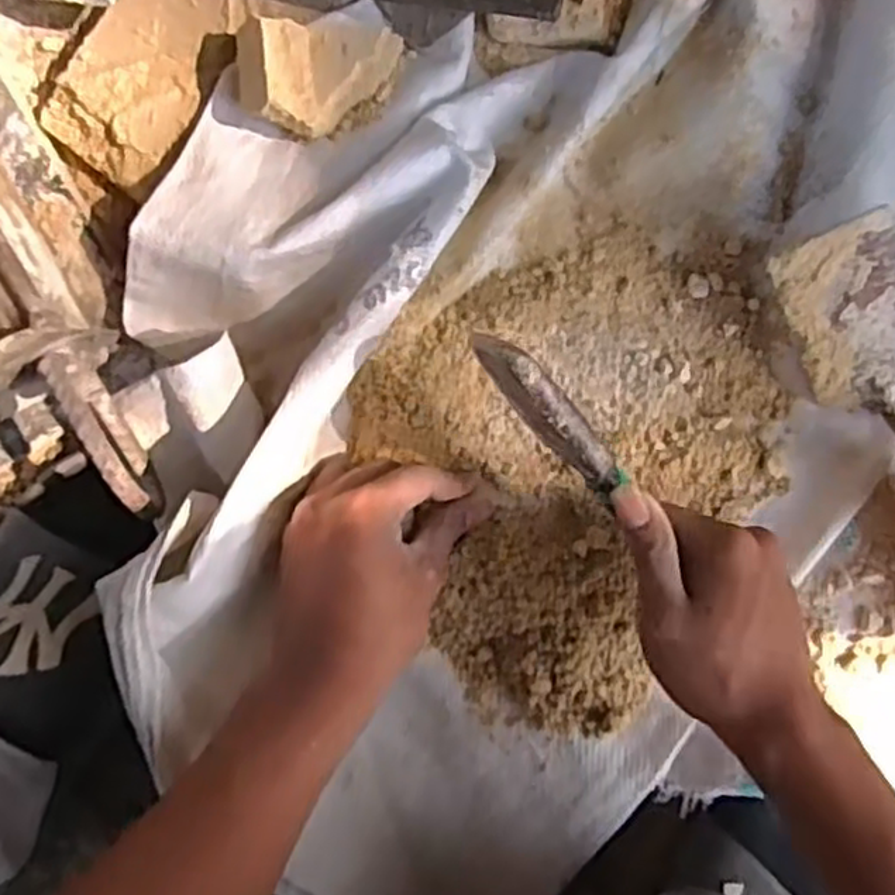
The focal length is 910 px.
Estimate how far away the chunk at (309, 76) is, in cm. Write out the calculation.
Edges: (235, 59), (402, 59)
Real size ≈ 8.6 cm
Size in the image = 402 - 235 = 167 px
Depth = focal length · real size / size in the image = 910 · 8.6 / 167 = 46.9 cm
